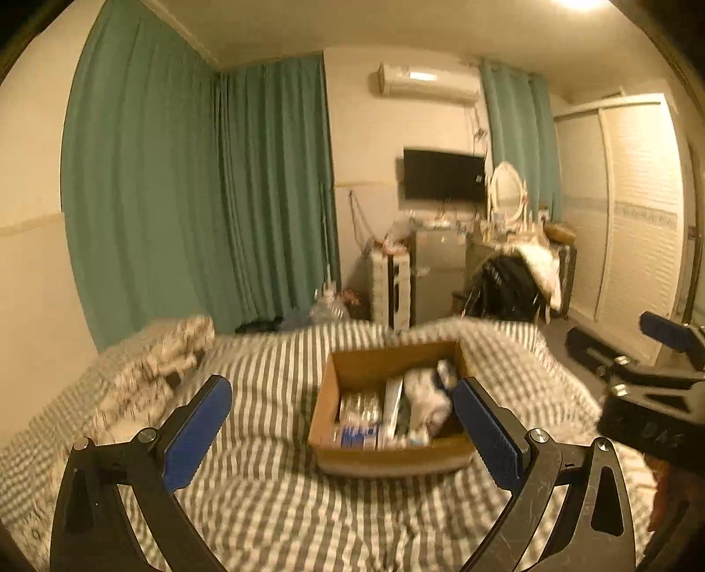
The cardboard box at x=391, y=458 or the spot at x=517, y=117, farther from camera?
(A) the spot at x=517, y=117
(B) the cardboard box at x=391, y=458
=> A
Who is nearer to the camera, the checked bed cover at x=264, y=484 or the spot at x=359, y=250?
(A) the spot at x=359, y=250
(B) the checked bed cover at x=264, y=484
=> B
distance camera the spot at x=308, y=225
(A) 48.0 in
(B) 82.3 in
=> B
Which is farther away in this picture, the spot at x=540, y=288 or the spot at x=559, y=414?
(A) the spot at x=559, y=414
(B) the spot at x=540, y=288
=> B
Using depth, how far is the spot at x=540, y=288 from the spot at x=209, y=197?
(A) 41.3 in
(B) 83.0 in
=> B
